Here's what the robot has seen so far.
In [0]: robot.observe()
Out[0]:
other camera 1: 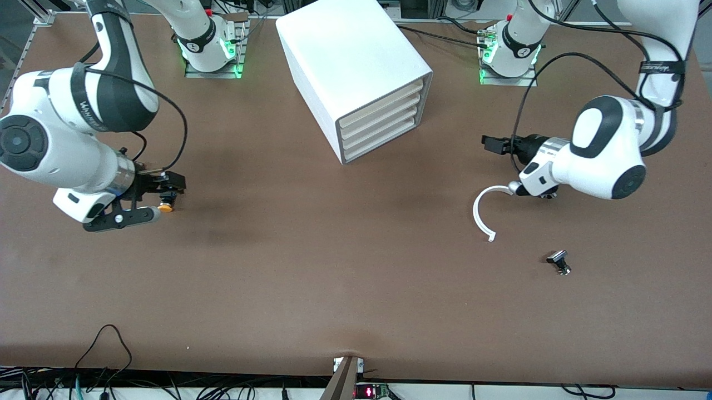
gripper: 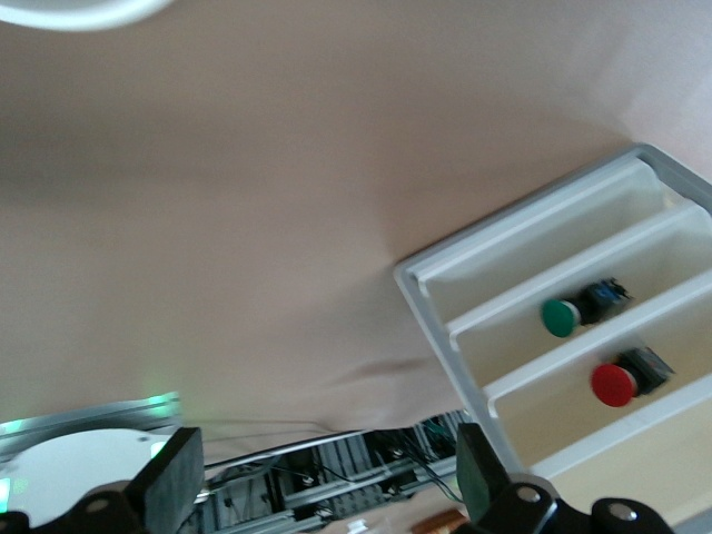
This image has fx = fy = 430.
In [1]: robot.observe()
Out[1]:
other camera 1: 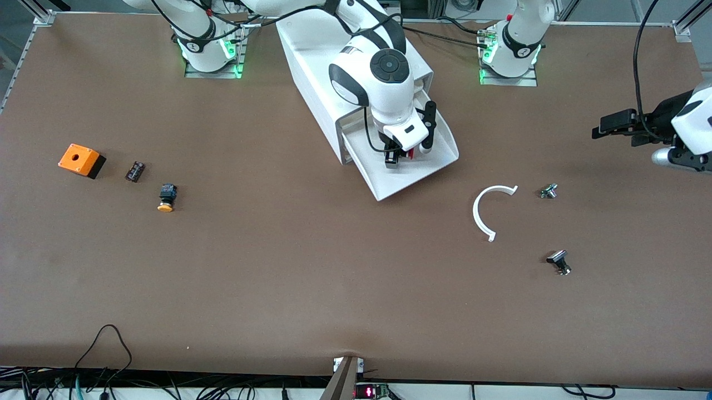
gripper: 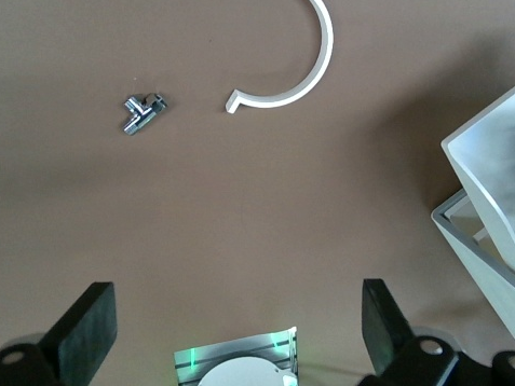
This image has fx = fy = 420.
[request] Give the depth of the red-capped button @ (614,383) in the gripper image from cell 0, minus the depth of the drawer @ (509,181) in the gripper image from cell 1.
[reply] -95 mm.
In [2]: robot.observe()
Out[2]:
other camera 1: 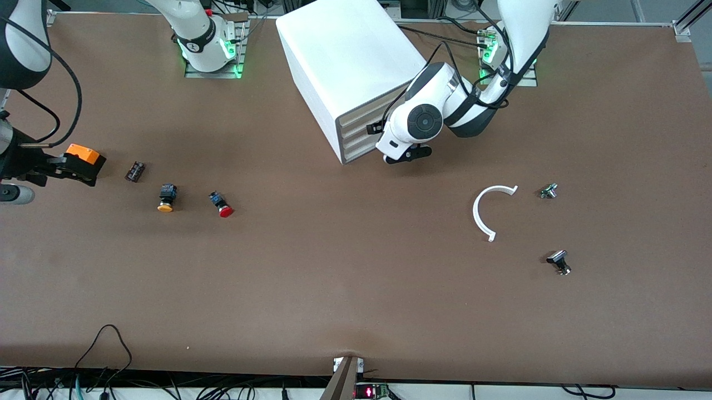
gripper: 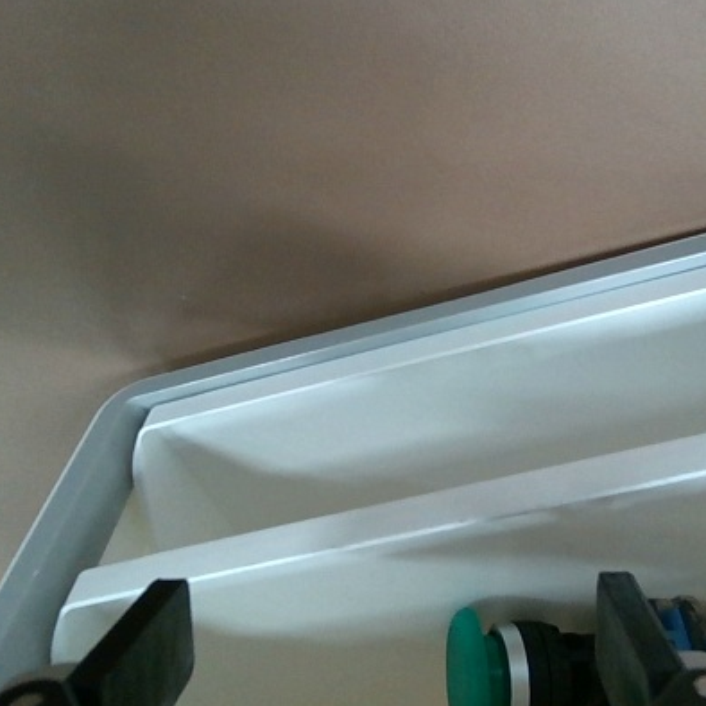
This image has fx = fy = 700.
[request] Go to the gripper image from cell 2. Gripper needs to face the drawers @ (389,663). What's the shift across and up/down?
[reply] Left 5 mm and down 44 mm.
